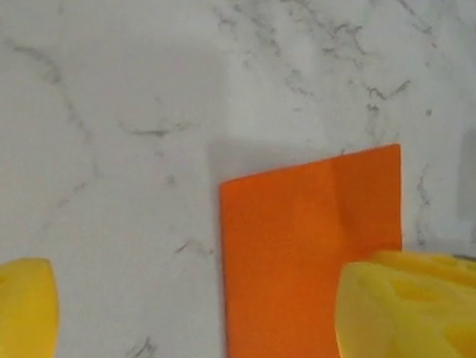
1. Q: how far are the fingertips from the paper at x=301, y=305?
about 0.133 m
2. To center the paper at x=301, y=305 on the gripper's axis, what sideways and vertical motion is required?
right 0.040 m, down 0.096 m
